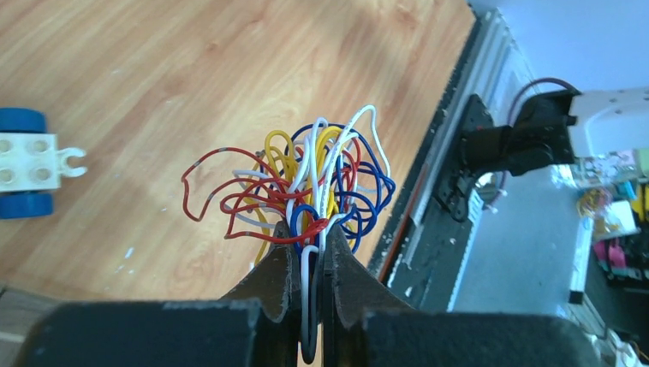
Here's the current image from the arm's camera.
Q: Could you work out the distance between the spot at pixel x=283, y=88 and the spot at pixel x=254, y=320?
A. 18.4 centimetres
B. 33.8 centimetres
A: B. 33.8 centimetres
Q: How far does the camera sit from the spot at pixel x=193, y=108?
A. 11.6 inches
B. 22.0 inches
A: A. 11.6 inches
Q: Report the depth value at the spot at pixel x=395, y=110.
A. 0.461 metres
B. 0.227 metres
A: A. 0.461 metres
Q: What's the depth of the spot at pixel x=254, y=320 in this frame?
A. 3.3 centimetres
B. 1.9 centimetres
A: A. 3.3 centimetres
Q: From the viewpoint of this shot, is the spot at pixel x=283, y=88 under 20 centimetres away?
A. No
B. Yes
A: A. No
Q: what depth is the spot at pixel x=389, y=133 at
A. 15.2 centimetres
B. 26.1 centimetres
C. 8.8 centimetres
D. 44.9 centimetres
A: D. 44.9 centimetres
